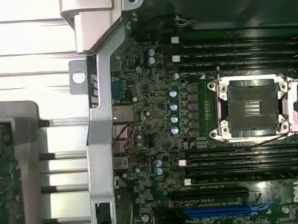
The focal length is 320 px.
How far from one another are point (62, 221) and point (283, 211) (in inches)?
10.36

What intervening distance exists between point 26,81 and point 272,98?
0.29 meters

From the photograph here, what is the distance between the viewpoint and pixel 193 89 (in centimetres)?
35.8

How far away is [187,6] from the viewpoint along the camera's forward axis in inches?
10.08

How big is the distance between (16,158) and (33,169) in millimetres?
23

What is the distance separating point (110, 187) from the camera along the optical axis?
209mm

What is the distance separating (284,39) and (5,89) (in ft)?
1.09

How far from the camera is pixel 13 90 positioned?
37.8 centimetres

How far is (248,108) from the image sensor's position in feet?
1.18

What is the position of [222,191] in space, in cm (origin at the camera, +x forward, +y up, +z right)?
(35.7, -9.1, 8.5)

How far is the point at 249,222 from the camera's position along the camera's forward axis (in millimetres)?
361

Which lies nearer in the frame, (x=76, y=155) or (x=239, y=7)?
(x=239, y=7)

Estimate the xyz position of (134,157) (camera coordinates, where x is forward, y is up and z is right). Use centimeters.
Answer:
(35.6, -5.1, -1.6)

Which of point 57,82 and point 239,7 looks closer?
point 239,7

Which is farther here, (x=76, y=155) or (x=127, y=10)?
(x=76, y=155)

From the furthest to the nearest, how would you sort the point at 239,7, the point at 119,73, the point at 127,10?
the point at 119,73, the point at 239,7, the point at 127,10

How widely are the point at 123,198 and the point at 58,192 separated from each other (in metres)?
0.10

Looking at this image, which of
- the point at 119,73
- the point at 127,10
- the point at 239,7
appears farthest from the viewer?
the point at 119,73

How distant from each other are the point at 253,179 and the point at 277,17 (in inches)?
6.97

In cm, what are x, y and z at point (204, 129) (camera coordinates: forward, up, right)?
(36.0, -2.0, 6.3)

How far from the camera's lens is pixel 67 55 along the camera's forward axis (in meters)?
0.38

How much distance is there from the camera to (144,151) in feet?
1.17

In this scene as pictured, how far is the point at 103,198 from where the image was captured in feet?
0.69
